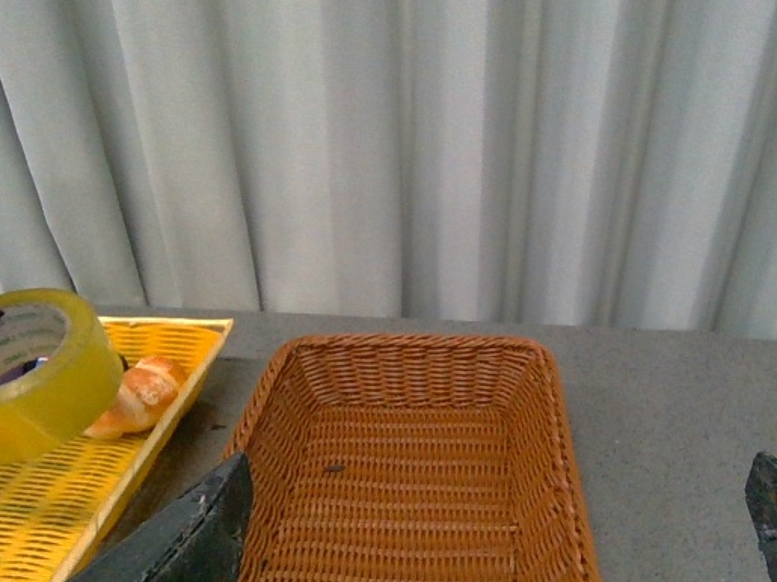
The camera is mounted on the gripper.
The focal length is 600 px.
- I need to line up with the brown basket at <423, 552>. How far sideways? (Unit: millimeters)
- Centering the tool tip on the brown basket at <423, 552> calls for a sideways translation of 19 millimeters to the left.
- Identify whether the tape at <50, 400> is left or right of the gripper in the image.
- To center on the tape at <50, 400>, the arm must translate left.
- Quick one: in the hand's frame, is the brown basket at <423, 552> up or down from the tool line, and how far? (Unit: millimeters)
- In the tool frame, the up-or-down offset from the tool line to the brown basket at <423, 552> is 261 millimeters down.
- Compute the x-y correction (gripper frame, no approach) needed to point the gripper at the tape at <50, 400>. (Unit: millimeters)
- The in-plane displacement from the gripper axis to the tape at <50, 400> amounts to 232 millimeters to the left and 136 millimeters down.
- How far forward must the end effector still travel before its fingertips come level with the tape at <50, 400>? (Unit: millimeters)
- The remaining forward travel before the fingers are even with the tape at <50, 400> is 201 millimeters.
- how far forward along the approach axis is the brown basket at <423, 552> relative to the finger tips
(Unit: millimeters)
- Along the gripper's pointing direction, the brown basket at <423, 552> lies ahead of the fingertips by 201 millimeters.
